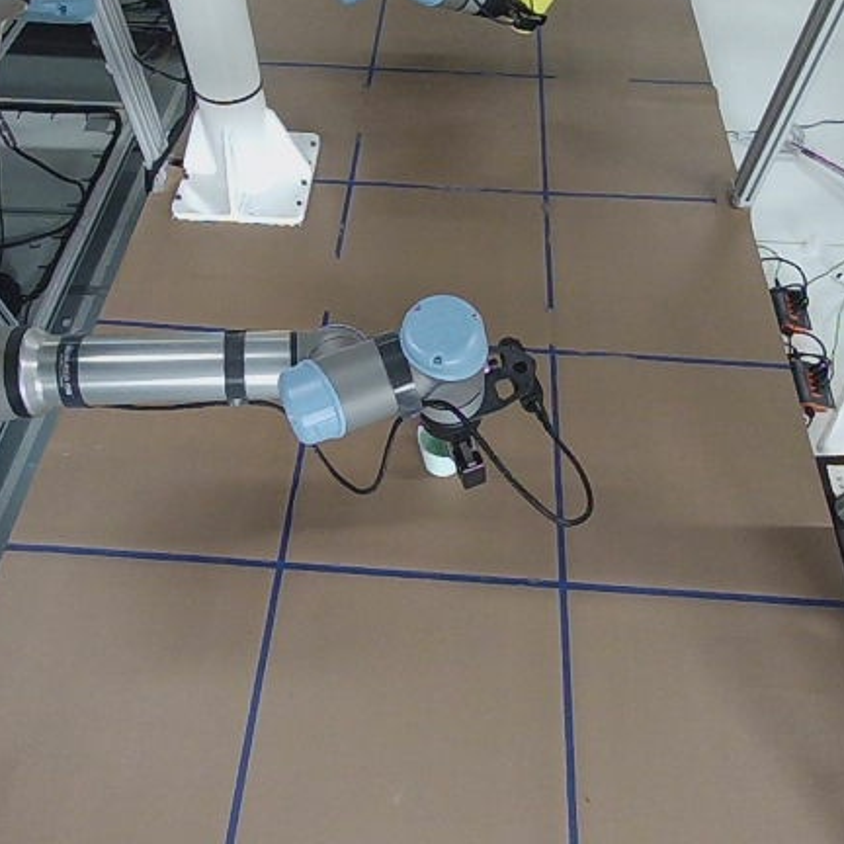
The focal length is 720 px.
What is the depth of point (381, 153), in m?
1.532
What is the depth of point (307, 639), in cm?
96.7
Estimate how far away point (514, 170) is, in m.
1.508
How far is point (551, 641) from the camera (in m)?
0.963
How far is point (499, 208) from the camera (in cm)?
144.4
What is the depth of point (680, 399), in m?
1.187
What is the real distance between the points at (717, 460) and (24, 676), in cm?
102.7
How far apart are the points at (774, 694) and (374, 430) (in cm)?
65.4
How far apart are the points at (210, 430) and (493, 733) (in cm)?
60.6
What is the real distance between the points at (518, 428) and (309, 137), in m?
0.813
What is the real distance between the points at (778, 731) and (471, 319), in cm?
69.3
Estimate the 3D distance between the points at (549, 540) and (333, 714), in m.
0.376
